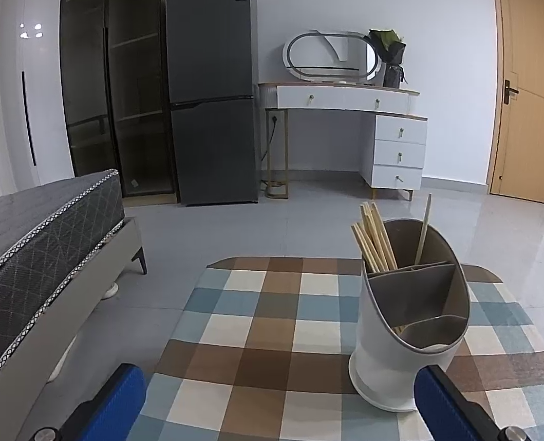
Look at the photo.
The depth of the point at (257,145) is 1.90 m.
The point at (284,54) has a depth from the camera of 1.99 m.
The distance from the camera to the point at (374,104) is 1.71 m.
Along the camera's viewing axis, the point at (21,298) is 0.55 m out.
